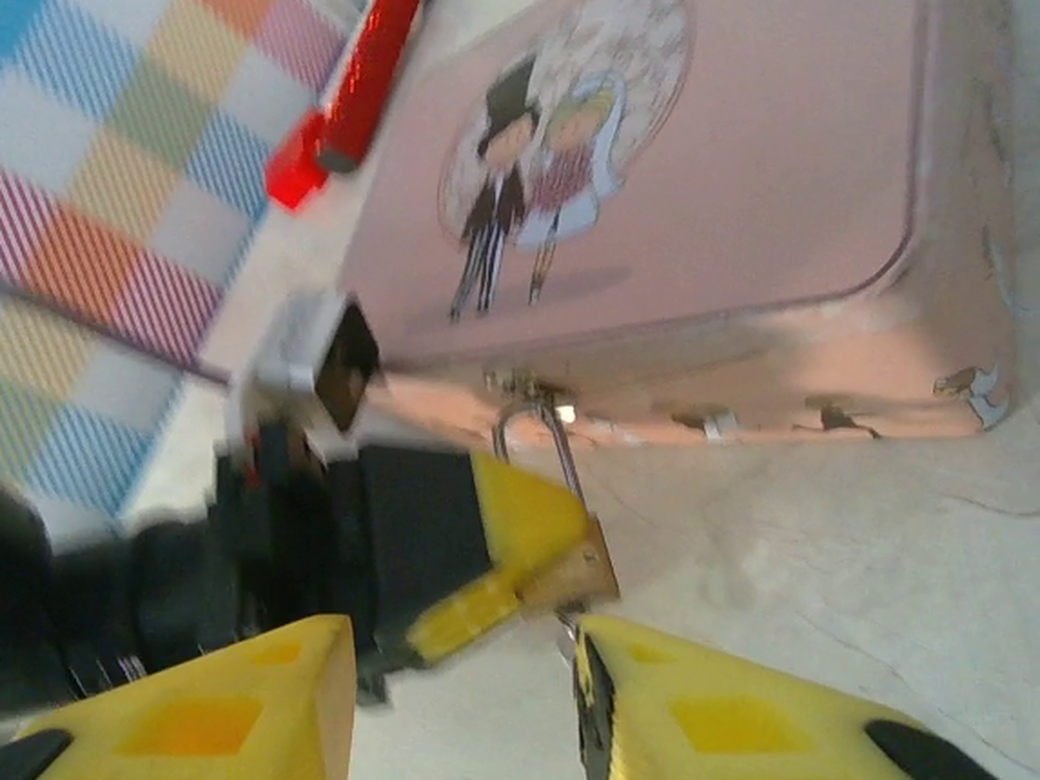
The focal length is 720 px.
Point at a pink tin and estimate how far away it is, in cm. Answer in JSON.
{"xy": [699, 200], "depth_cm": 19.6}
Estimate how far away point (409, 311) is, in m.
0.281
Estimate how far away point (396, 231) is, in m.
0.314
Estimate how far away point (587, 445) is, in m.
0.299
